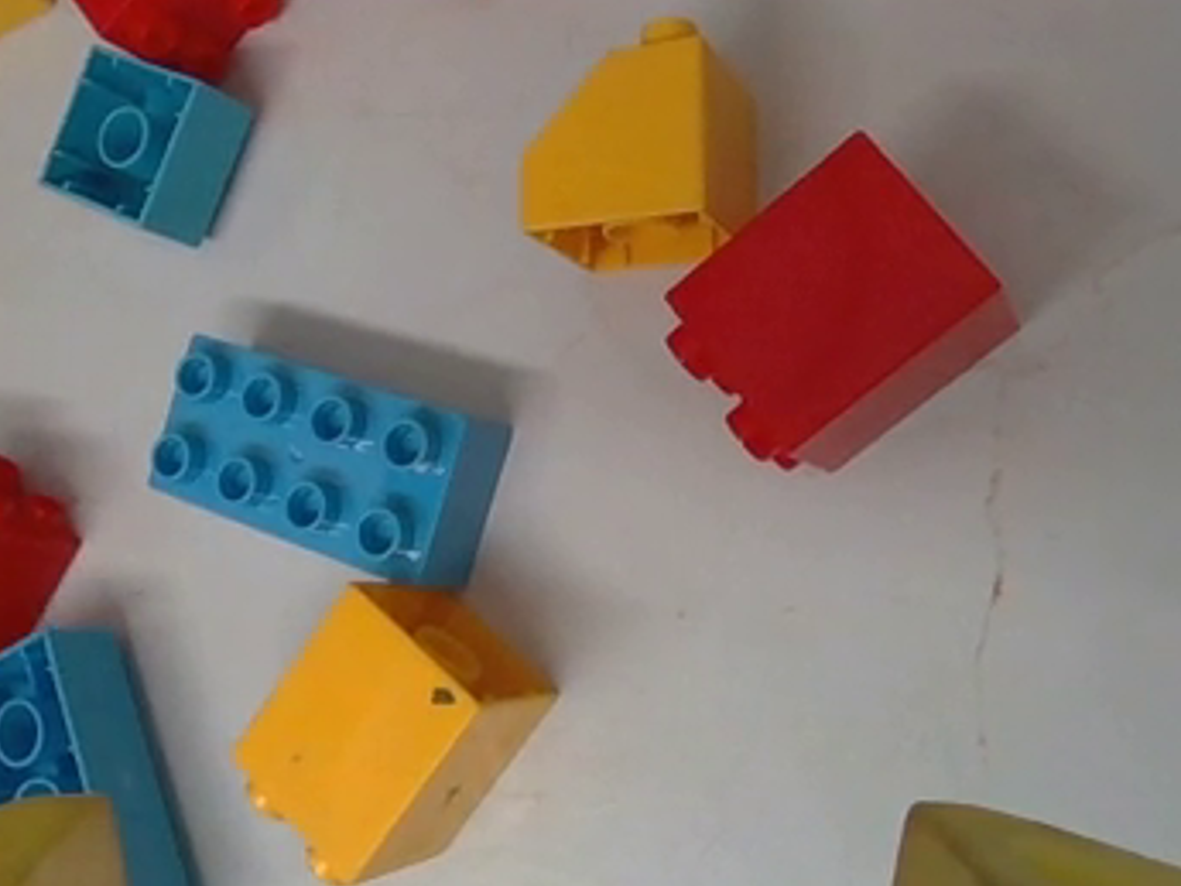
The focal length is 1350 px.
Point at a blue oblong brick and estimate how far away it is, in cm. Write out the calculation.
Pixel: (330, 460)
Endpoints: (302, 545), (350, 382)
Span in pixels = √((350 - 302)² + (545 - 382)²) = 170 px
Physical span ≈ 3.0 cm
Depth = focal length · physical span / span in pixels = 1350 · 3.0 / 170 = 23.8 cm
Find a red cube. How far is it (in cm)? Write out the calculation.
Pixel: (836, 299)
Endpoints: (731, 400), (947, 221)
Span in pixels = √((947 - 731)² + (400 - 221)²) = 281 px
Physical span ≈ 4.0 cm
Depth = focal length · physical span / span in pixels = 1350 · 4.0 / 281 = 19.2 cm
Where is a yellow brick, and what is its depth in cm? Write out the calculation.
Pixel: (388, 730)
Endpoints: (305, 839), (474, 615)
Span in pixels = √((474 - 305)² + (839 - 615)²) = 281 px
Physical span ≈ 4.7 cm
Depth = focal length · physical span / span in pixels = 1350 · 4.7 / 281 = 22.6 cm
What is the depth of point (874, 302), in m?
0.193
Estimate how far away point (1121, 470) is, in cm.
20.3
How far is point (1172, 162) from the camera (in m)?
0.206
